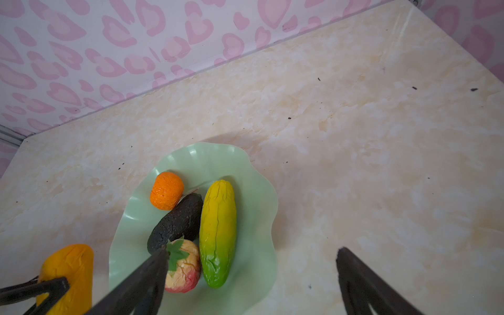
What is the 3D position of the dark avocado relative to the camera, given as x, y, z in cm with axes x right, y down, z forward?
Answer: (-9.5, 8.4, 23.5)
